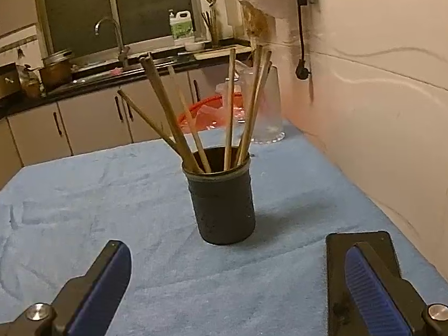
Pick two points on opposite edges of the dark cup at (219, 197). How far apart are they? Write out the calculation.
Real size ≈ 12.4 cm
Edge pixels: (215, 147), (223, 244)
Apparent size = √((223 - 215)² + (244 - 147)²) = 97 px
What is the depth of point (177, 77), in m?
1.64
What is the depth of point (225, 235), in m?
0.39
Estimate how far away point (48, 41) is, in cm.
200.4
